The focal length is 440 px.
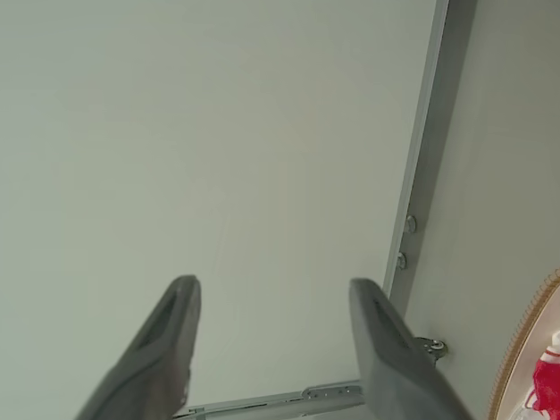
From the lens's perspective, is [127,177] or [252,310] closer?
[127,177]

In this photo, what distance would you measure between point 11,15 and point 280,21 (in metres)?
0.364

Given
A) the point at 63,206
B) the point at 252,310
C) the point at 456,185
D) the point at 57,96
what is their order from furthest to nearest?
the point at 252,310
the point at 456,185
the point at 63,206
the point at 57,96

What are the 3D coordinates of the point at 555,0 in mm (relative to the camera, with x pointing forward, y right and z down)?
(577, 342, -259)

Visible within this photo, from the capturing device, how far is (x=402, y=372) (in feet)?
0.273

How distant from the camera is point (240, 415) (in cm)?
92.4

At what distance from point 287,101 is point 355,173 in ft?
0.593

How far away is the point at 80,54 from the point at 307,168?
1.266 feet

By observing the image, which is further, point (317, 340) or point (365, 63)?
point (317, 340)

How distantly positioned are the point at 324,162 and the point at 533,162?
308 mm

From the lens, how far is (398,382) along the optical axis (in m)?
0.082

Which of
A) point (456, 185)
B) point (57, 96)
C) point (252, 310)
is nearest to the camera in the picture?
point (57, 96)

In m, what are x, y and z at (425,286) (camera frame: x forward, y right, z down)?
(0.909, 0.299, 0.159)

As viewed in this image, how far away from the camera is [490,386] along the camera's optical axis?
719 millimetres

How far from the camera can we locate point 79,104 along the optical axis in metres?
0.645

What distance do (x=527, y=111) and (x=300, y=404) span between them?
73.2cm

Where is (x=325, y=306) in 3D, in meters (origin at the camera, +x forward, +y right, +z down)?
(0.912, 0.095, 0.202)

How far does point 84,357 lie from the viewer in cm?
83.5

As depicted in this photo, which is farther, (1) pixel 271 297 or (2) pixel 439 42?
(1) pixel 271 297

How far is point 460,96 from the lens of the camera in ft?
2.532

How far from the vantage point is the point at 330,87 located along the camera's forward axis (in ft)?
2.344

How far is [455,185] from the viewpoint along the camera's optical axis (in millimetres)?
799

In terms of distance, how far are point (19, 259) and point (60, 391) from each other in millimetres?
328
